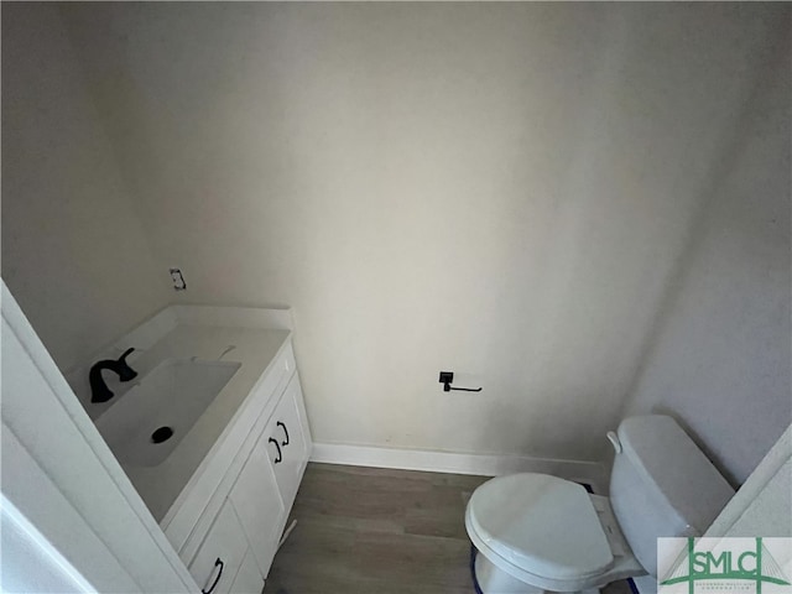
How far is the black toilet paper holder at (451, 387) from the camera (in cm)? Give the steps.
Endpoints: (441, 386), (481, 387)
Real span ~ 18.1 cm
Span in the image = sqrt((481 - 441)**2 + (387 - 386)**2) = 40 px
Focal length ~ 340 px
Depth = focal length * real span / span in the image = 340 * 18.1 / 40 = 153.9 cm
